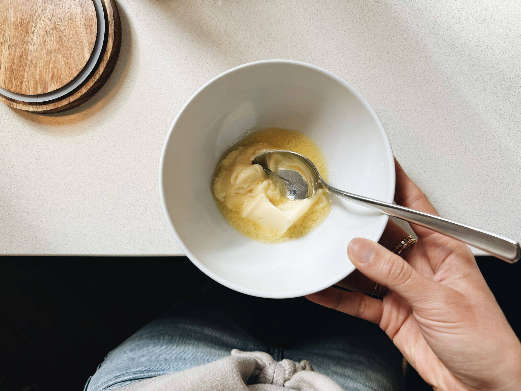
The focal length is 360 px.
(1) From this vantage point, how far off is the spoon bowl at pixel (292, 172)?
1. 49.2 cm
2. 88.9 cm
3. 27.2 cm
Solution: 3.
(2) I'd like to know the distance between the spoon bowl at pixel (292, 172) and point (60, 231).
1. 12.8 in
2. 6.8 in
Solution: 2.
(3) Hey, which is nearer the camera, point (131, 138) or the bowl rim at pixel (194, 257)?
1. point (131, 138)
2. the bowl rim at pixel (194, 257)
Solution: 2.
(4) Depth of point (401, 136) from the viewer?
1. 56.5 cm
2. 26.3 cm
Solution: 2.
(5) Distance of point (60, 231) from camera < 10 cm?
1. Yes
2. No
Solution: 2.
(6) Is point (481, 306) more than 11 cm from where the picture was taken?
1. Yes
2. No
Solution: 1.
